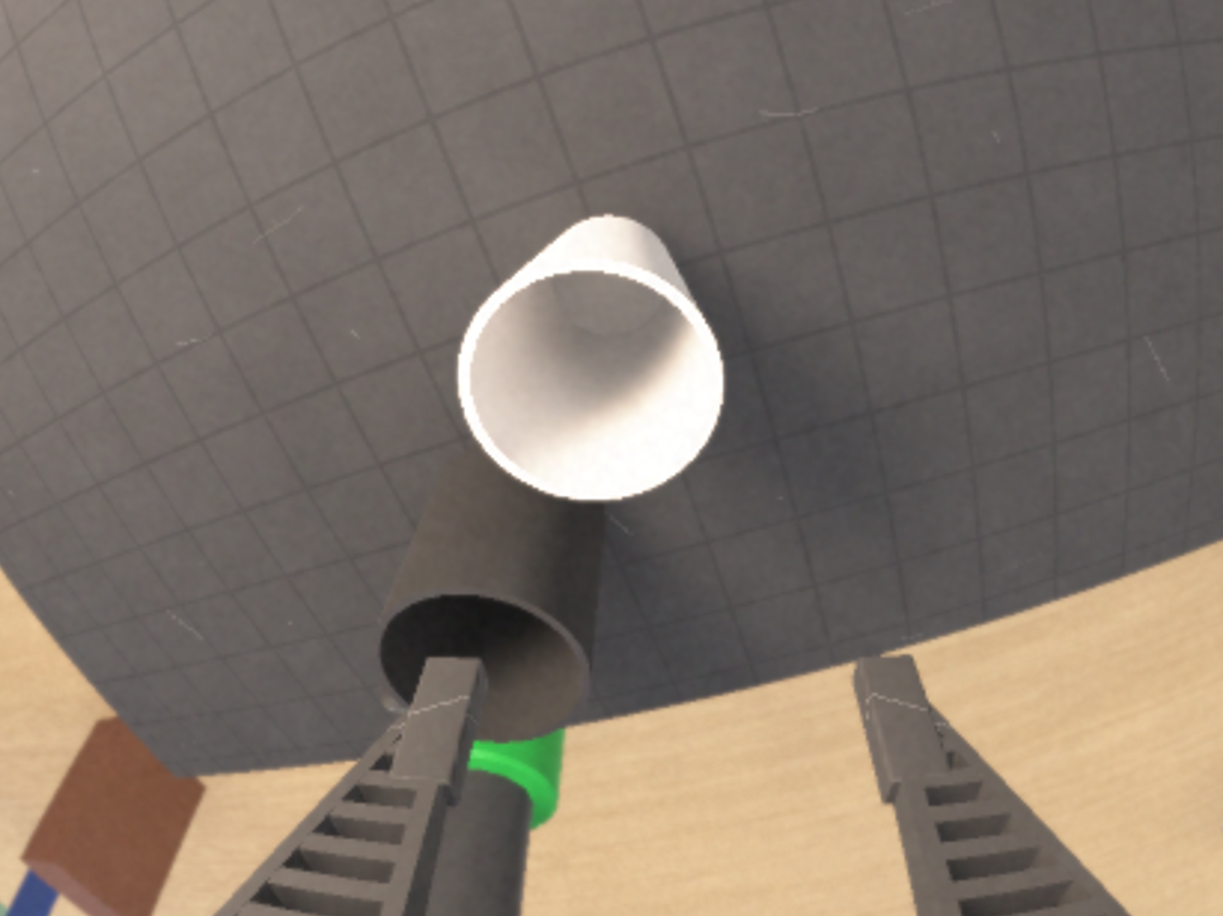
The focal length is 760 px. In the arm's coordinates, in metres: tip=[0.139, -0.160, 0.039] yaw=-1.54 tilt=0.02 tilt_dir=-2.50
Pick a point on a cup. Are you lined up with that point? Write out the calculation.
Cup: at (593, 367)
Going straight down, the gripper lands at: (663, 386)
Offset right in the picture ≈ -0.024 m
Offset up in the picture ≈ -0.005 m (measured parallel to the ground, though from here the point appears above the landing spot)
Picture right, in the arm's axes = (cos(yaw), sin(yaw)) = (cos(-1.54), sin(-1.54)) = (0.031, -1.000)
Picture up, in the arm's axes = (-sin(yaw), cos(yaw)) = (1.000, 0.031)
Move = offset right * picture right + offset up * picture up = -0.024 * (0.031, -1.000) + (-0.005) * (1.000, 0.031) = (-0.006, 0.024) m
Target = tip + move = (0.139, -0.160) + (-0.006, 0.024) = (0.133, -0.136) m
Distance to move = sqrt((-0.006)^2 + 0.024^2) = 0.025 m
Lined up (within 0.02 m)? 0.025 >= 0.02, so no
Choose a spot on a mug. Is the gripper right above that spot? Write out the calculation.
Mug: at (513, 563)
Going straight down, the gripper lands at: (663, 386)
Offset right in the picture ≈ -0.051 m
Offset up in the picture ≈ -0.052 m
Picture right, in the arm's axes = (cos(yaw), sin(yaw)) = (cos(-1.54), sin(-1.54)) = (0.031, -1.000)
Picture up, in the arm's axes = (-sin(yaw), cos(yaw)) = (1.000, 0.031)
Move = offset right * picture right + offset up * picture up = -0.051 * (0.031, -1.000) + (-0.052) * (1.000, 0.031) = (-0.054, 0.049) m
Target = tip + move = (0.139, -0.160) + (-0.054, 0.049) = (0.085, -0.111) m
Distance to move = sqrt((-0.054)^2 + 0.049^2) = 0.073 m
Lined up (within 0.02 m)? 0.073 >= 0.02, so no
